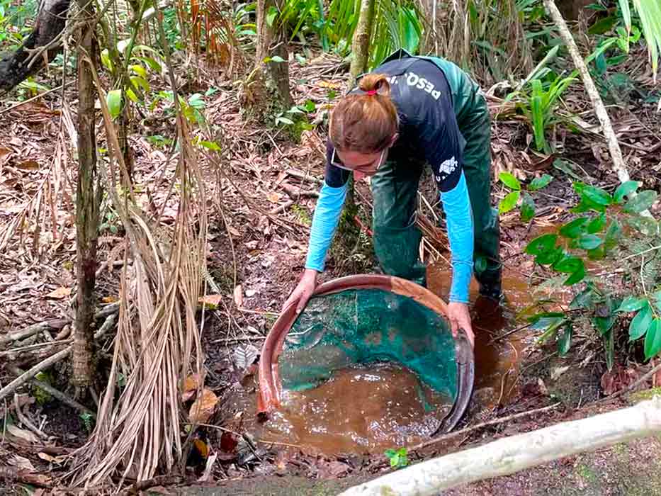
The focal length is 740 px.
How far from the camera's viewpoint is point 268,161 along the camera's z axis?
3.86 m

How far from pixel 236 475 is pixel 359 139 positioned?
1089 millimetres

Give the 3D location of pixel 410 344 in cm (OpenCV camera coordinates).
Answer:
(30, 36, 275)

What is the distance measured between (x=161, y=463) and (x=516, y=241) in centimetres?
209

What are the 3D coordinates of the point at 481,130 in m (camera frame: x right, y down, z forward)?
(0.54, -0.42, 2.65)

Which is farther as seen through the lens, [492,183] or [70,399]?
[492,183]

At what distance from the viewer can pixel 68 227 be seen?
3171mm

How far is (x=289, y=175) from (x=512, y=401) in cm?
176

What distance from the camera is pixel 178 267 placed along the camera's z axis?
2138mm

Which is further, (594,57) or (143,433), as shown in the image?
(594,57)

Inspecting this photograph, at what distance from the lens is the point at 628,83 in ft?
14.7

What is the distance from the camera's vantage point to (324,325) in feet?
8.96

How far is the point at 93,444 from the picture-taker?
83.5 inches

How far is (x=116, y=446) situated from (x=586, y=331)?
4.92 ft

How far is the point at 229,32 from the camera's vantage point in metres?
2.72

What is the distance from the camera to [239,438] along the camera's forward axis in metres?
2.44

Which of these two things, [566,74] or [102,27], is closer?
[102,27]

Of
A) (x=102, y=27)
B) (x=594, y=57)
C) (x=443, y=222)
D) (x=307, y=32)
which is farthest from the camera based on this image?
(x=307, y=32)

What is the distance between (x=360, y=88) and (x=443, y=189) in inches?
15.7

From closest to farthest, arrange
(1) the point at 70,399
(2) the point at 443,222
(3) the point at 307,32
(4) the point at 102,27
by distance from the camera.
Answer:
(4) the point at 102,27 → (1) the point at 70,399 → (2) the point at 443,222 → (3) the point at 307,32

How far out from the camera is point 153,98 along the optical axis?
12.4 feet

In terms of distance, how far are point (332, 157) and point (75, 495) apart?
3.96ft

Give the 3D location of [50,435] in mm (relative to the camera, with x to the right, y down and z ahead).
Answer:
(-869, 582, 2289)
